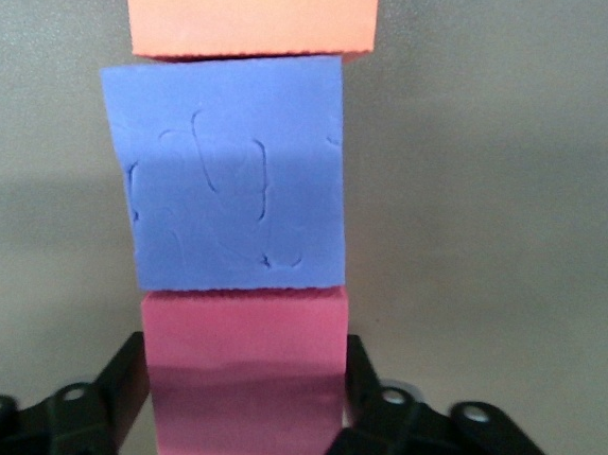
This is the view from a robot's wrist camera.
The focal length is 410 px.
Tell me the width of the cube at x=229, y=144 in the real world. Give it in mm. 60 mm
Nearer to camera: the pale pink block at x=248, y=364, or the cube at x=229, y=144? the cube
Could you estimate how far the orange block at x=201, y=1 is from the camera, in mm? 103 mm
